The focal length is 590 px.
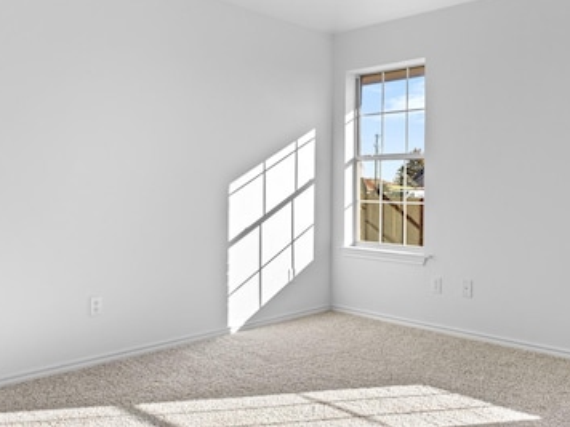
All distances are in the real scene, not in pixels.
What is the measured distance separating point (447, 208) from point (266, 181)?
1414 mm

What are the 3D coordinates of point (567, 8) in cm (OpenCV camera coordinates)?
(183, -133, 362)

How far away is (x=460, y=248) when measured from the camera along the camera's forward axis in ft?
14.1

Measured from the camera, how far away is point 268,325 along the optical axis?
4.72 metres

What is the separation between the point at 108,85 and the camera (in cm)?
372

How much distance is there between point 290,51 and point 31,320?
2.76m

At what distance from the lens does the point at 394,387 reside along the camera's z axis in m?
3.26

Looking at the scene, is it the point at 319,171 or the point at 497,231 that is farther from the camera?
the point at 319,171

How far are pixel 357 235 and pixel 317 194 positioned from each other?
520 mm

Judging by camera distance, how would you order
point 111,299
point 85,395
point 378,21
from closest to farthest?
1. point 85,395
2. point 111,299
3. point 378,21

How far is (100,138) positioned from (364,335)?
2291 mm

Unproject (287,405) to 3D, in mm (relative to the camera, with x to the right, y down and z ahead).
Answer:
(19, 962, 3037)

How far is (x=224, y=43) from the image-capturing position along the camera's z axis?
14.2 feet

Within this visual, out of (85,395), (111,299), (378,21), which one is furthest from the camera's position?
(378,21)

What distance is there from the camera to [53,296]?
3572 mm

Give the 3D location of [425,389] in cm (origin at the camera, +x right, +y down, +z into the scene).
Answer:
(77, 96, 322)

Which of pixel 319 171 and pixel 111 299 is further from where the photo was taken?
pixel 319 171

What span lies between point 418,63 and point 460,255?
156 cm

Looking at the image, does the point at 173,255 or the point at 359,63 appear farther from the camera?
the point at 359,63

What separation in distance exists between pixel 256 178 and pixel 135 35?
54.2 inches

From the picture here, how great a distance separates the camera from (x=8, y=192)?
3.35 meters

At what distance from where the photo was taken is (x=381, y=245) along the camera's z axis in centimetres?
499

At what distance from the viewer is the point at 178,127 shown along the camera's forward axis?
13.4 ft
